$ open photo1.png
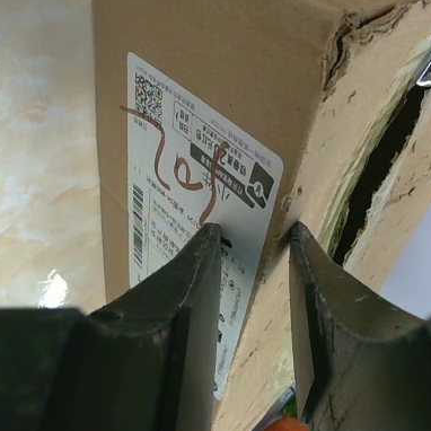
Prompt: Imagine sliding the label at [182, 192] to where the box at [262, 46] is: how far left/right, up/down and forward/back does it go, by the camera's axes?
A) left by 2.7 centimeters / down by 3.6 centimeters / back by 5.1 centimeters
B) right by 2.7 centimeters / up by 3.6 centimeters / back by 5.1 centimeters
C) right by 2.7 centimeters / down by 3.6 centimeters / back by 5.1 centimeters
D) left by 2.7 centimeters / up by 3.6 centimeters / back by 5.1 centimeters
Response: B

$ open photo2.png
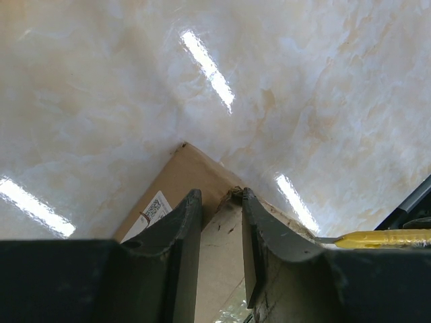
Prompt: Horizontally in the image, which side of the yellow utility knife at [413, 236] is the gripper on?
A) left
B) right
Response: A

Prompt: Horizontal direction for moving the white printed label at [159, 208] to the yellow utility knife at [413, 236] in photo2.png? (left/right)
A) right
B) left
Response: A

